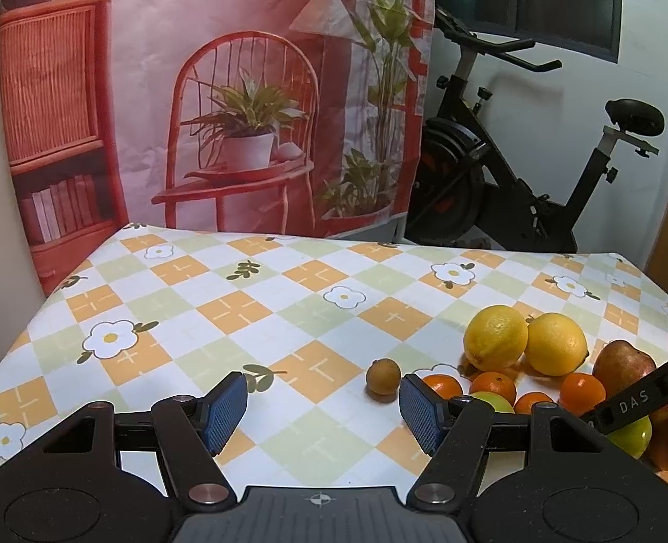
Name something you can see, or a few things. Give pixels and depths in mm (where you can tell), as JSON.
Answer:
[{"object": "printed backdrop", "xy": [206, 97], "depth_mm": 725}, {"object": "checked flower tablecloth", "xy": [227, 312], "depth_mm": 365}, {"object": "exercise bike", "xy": [536, 221]}]

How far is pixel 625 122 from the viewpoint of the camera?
2.749 ft

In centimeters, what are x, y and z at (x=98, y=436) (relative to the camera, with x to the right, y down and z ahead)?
(-5.4, 3.7, 7.0)

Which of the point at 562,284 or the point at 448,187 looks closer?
the point at 562,284

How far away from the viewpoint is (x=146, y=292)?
0.381 m

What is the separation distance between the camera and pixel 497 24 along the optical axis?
4.495 ft

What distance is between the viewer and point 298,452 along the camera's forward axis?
23.6cm

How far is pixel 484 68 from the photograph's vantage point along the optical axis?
4.583ft

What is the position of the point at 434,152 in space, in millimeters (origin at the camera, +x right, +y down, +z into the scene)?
(384, -456, 1382)

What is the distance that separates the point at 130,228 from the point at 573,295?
0.650 meters

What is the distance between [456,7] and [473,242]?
3.780ft

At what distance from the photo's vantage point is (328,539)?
4.7 cm

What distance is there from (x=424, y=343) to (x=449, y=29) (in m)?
1.167

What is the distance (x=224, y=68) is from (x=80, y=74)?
317 millimetres

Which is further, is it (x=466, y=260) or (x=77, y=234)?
(x=77, y=234)

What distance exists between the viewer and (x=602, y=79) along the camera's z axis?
104.9 cm

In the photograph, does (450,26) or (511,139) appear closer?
(450,26)

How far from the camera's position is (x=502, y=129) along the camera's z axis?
4.709 ft
